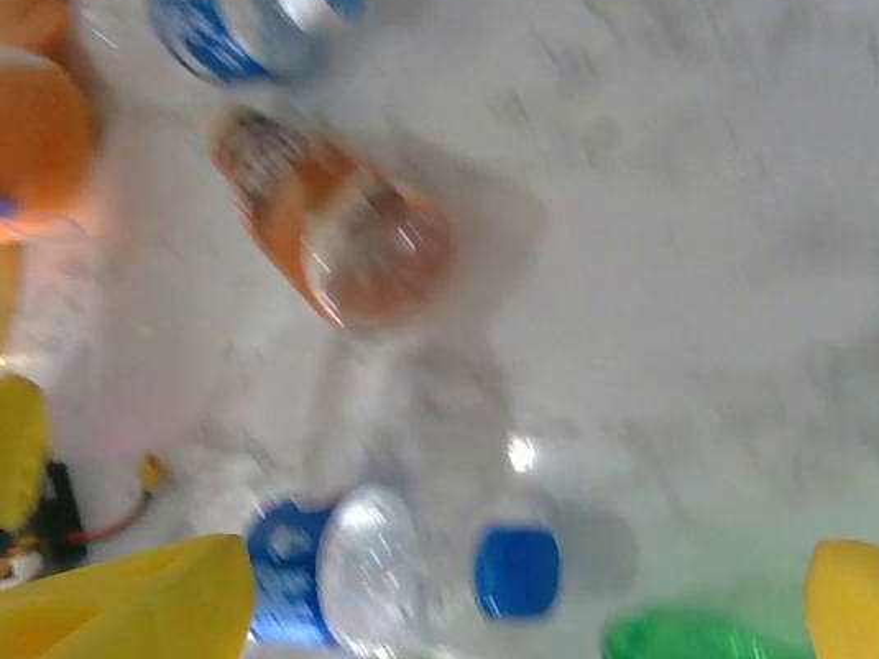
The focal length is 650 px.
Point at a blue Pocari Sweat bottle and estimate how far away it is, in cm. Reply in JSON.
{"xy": [247, 5], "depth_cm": 27.1}
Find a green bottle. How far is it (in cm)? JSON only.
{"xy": [677, 658], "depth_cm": 16.9}
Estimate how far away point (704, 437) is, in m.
0.210
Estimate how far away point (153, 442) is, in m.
0.366
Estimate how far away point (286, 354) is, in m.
0.315
